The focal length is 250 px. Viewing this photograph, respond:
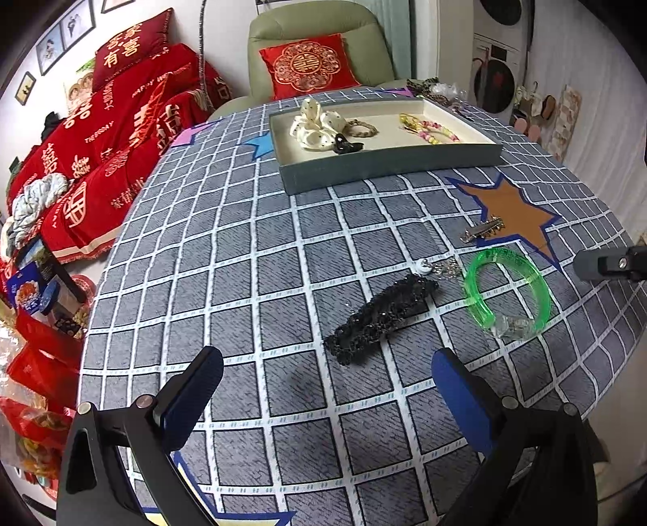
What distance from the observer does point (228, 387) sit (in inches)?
5.43

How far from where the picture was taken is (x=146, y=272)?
7.99 inches

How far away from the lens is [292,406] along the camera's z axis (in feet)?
0.424

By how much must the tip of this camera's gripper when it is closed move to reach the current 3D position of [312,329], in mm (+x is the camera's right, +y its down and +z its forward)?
(-8, -1, 27)

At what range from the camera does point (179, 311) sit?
0.572ft

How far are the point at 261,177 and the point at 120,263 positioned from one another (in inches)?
7.91

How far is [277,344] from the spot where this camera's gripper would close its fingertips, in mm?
39

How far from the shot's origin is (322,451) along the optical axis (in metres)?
0.112

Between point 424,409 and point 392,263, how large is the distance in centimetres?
10.5

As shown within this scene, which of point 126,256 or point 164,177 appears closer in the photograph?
point 126,256

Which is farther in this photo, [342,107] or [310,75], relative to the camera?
[310,75]

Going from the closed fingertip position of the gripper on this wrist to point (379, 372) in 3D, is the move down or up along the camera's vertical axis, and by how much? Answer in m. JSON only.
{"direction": "down", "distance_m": 0.021}

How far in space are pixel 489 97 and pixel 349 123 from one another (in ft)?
6.179

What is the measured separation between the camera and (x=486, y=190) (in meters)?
0.227

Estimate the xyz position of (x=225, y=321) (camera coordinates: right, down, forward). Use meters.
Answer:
(-0.072, 0.032, 0.166)

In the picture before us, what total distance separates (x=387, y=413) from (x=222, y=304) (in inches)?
5.38

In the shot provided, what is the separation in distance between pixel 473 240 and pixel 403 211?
68 mm

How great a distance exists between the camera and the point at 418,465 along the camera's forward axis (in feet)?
0.331

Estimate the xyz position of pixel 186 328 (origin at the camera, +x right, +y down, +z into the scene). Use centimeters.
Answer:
(-10.6, 3.9, 16.5)

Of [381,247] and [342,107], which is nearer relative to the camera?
[381,247]

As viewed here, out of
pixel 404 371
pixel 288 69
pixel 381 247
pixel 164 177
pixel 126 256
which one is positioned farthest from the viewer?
pixel 288 69

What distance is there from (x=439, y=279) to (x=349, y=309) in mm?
70

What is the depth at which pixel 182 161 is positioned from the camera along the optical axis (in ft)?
1.170

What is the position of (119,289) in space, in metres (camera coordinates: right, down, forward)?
(-0.216, 0.014, 0.195)

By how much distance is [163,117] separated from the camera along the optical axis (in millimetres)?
684

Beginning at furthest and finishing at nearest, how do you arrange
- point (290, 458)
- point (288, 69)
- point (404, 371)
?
1. point (288, 69)
2. point (404, 371)
3. point (290, 458)

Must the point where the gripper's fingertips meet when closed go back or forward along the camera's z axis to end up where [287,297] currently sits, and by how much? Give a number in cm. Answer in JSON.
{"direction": "forward", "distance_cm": 4.3}
